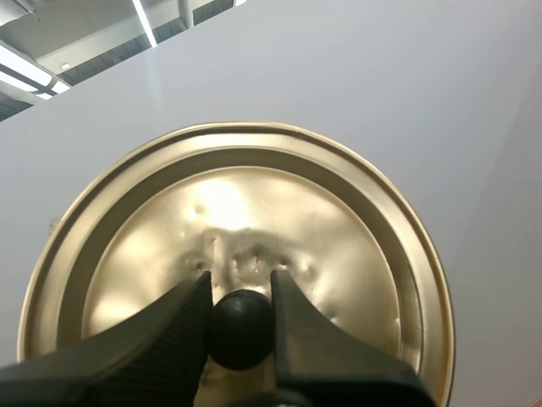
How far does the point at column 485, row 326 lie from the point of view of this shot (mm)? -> 533mm
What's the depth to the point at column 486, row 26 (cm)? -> 46.9cm
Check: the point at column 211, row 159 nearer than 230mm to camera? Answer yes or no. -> yes
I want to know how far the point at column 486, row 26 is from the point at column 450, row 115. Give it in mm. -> 137mm
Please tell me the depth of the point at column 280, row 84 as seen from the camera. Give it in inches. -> 16.5in
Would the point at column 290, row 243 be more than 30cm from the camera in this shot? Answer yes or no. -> no
